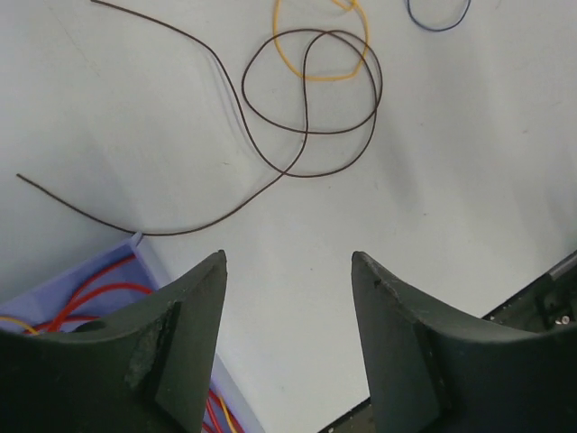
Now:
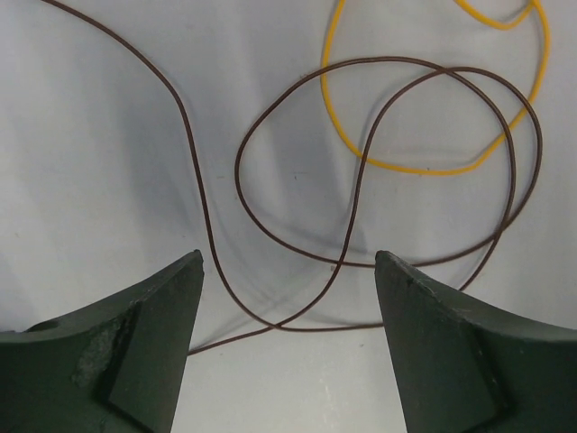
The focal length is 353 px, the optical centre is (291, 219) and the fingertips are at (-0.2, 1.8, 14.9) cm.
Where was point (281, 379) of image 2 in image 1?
[295, 211]
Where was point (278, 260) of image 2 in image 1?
[275, 134]
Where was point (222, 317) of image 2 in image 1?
[256, 170]
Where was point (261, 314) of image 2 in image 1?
[276, 164]
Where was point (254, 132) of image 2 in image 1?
[248, 70]
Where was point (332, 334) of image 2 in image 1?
[312, 179]
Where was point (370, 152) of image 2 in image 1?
[306, 74]
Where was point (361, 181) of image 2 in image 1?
[306, 88]
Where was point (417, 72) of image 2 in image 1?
[315, 34]
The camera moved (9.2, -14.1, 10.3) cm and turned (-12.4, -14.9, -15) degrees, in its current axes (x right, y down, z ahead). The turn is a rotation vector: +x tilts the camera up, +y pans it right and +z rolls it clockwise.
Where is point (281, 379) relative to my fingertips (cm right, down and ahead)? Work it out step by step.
In image 1: (295, 211)
Lens distortion: small
Corrected for the turn = (295, 211) rotated by (12.4, 14.9, 15) degrees = (403, 146)
Shift in y = 146 - 379 = -233 px
Pixels from centre = 146 - 219 = -73 px
Depth = (focal length × move down - pixels from centre × move ahead) / shift = (353 × (-14.1) - (-73) × 10.3) / (-233) = (-4977.3 - (-751.9)) / (-233) = -4225.4 / (-233) = 18.1 cm
Right of the camera = (x - centre x) × depth / focal length = (281 - 291) × 18.1 / 353 = -0.5 cm
Down from the camera = (y - centre y) × depth / focal length = (379 - 219) × 18.1 / 353 = 8.2 cm
Offset = (right, down, depth) - fingertips = (-0.5, 8.2, 18.1) - (-0.2, 1.8, 14.9) = (-0.3, 6.4, 3.2) cm
Would the fingertips close on that exact spot? no
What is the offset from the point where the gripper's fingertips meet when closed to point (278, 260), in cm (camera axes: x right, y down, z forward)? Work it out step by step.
In image 1: (275, 134)
Lens distortion: small
Corrected for the turn = (275, 134) rotated by (12.4, 14.9, 15) degrees = (406, 55)
Shift in y = 55 - 260 = -205 px
Pixels from centre = 55 - 219 = -164 px
Depth = (focal length × move down - pixels from centre × move ahead) / shift = (353 × (-14.1) - (-164) × 10.3) / (-205) = (-4977.3 - (-1689.2)) / (-205) = -3288.1 / (-205) = 16.0 cm
Right of the camera = (x - centre x) × depth / focal length = (278 - 291) × 16.0 / 353 = -0.6 cm
Down from the camera = (y - centre y) × depth / focal length = (260 - 219) × 16.0 / 353 = 1.9 cm
Offset = (right, down, depth) - fingertips = (-0.6, 1.9, 16.0) - (-0.2, 1.8, 14.9) = (-0.4, 0.1, 1.1) cm
Would the fingertips close on that exact spot? maybe
